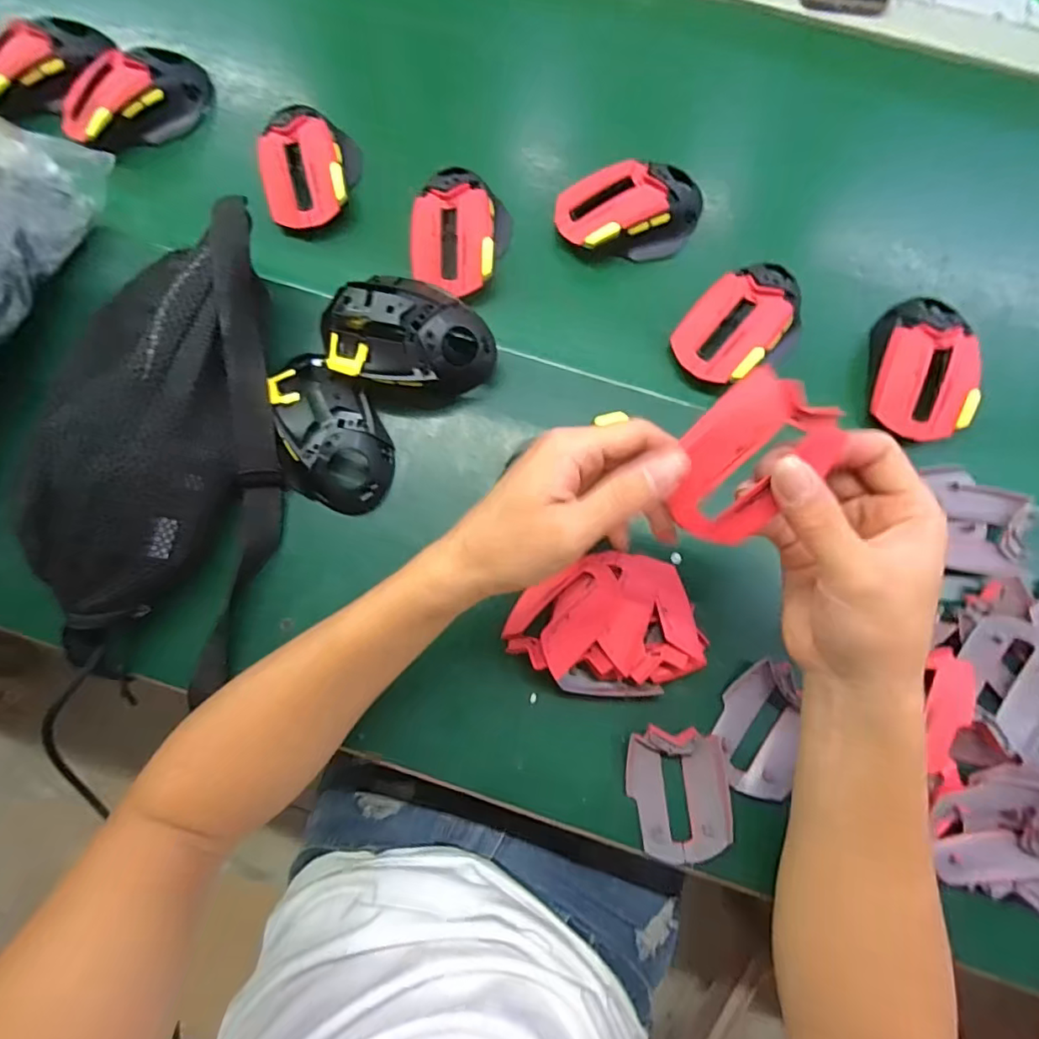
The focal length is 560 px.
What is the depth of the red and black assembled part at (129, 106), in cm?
46.3
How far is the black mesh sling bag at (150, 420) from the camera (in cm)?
36.2
